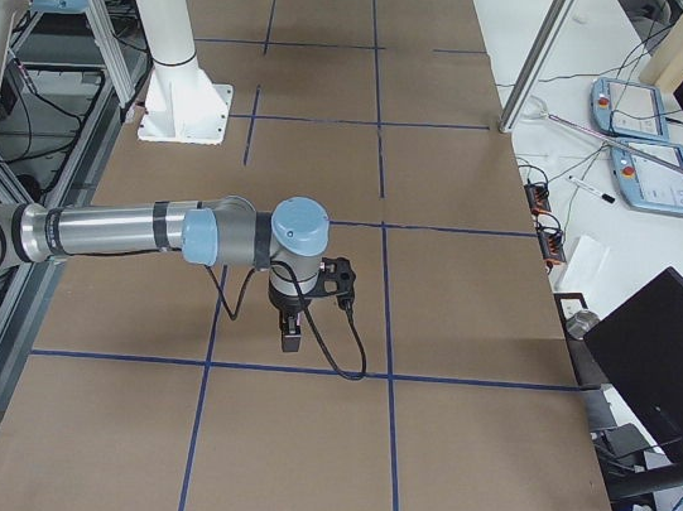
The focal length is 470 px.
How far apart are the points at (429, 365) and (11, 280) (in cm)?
175.1
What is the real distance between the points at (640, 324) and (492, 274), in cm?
35.1
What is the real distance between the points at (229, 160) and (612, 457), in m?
1.178
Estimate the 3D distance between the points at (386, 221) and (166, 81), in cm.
73.4
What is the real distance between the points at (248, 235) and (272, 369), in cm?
50.0
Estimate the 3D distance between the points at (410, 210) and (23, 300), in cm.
167.8
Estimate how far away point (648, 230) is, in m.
1.358
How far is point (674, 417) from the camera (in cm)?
82.6
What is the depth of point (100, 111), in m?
2.598
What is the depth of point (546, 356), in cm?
103.4
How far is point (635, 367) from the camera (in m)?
0.878
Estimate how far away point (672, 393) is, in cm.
80.9
